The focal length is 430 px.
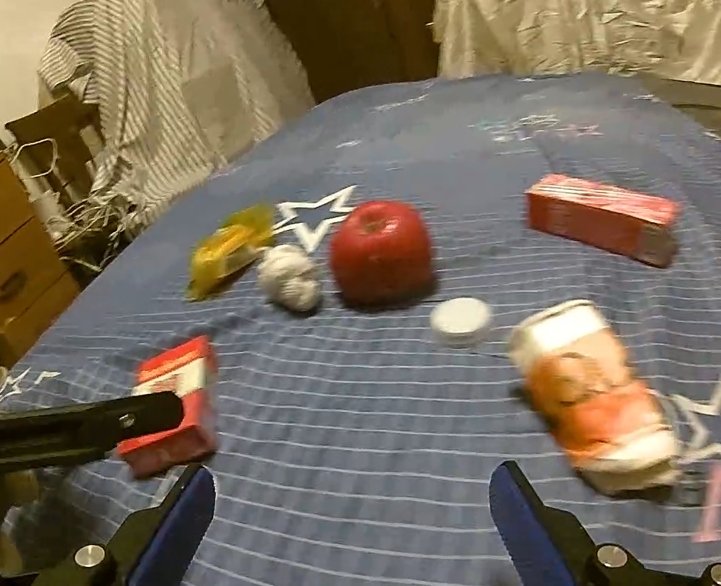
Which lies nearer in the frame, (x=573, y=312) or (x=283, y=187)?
(x=573, y=312)

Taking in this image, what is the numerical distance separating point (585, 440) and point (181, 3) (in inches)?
78.18

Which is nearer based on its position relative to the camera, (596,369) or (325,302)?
(596,369)

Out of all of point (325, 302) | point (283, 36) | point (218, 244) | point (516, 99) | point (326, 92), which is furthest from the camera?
point (326, 92)

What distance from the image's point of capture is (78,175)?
4.148 ft

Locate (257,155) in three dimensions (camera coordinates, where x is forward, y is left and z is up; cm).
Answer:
(82.1, 20.2, 28.0)

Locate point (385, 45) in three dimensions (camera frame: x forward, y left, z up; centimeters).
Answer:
(227.7, -15.3, 148.6)

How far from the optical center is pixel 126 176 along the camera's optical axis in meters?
1.230

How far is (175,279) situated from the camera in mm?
438

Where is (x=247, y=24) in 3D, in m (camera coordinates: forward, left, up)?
(1.823, 0.546, 1.375)

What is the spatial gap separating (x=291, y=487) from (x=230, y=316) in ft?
0.578

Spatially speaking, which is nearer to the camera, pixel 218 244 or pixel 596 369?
pixel 596 369

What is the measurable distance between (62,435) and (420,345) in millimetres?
201

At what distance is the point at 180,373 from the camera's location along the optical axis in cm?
25.1

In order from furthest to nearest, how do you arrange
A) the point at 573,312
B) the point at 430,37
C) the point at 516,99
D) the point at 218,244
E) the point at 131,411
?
the point at 430,37 → the point at 516,99 → the point at 218,244 → the point at 573,312 → the point at 131,411

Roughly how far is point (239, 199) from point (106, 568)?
0.593 meters

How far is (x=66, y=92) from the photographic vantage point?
124.8 cm

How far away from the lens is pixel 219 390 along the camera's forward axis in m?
0.266

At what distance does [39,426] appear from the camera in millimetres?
120

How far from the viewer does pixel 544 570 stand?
2.80 inches

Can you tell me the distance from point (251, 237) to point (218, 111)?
1317 mm

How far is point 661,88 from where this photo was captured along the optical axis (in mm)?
791

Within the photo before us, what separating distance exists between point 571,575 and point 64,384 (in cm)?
40.9
